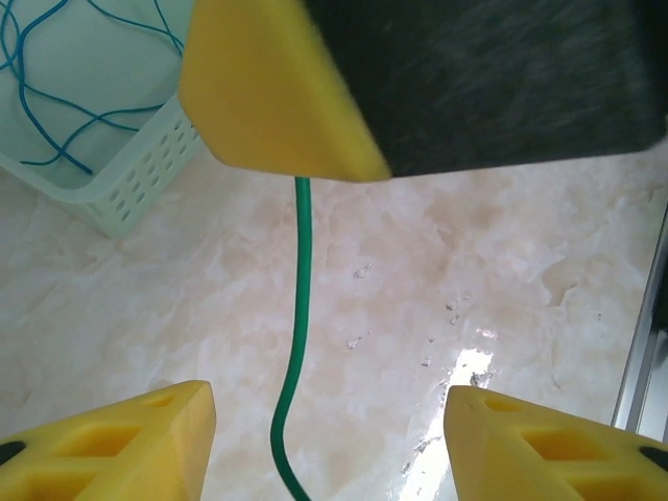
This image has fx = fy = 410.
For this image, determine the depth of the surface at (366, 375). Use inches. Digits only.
10.9
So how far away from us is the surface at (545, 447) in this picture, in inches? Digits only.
2.9
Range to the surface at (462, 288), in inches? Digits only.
12.3
